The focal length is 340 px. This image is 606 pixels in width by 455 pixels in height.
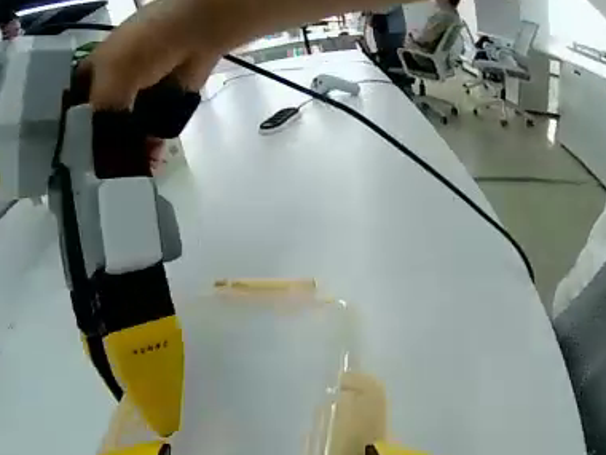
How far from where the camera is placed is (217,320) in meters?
0.271

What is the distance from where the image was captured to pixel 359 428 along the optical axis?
0.178 metres

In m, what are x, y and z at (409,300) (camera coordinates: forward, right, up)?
(0.248, 0.083, -0.054)

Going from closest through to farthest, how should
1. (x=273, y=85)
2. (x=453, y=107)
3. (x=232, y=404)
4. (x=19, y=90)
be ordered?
(x=19, y=90), (x=232, y=404), (x=273, y=85), (x=453, y=107)

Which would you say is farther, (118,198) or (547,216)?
(547,216)

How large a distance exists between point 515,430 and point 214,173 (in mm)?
492

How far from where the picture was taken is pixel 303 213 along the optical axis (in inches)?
14.48

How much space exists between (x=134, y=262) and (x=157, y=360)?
0.125 feet

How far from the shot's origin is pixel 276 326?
0.833 feet

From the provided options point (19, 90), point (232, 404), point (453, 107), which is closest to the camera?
point (19, 90)

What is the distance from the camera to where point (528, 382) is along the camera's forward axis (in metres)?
0.171

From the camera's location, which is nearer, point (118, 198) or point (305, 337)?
point (118, 198)

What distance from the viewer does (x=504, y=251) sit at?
266 millimetres

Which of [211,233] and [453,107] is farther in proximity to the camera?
[453,107]

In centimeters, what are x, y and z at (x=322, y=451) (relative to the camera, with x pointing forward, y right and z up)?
(17.0, 1.5, -13.2)

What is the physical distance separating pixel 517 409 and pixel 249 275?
0.249 m

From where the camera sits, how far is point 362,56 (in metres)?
1.074

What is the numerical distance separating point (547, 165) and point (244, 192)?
7.743 ft

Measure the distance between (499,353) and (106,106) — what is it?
26.7cm

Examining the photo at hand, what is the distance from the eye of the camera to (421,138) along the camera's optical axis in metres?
0.465

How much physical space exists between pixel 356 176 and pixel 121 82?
32.3 cm

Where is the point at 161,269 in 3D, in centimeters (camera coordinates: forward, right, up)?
(11.9, -5.3, -1.5)

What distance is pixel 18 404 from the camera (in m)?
0.226
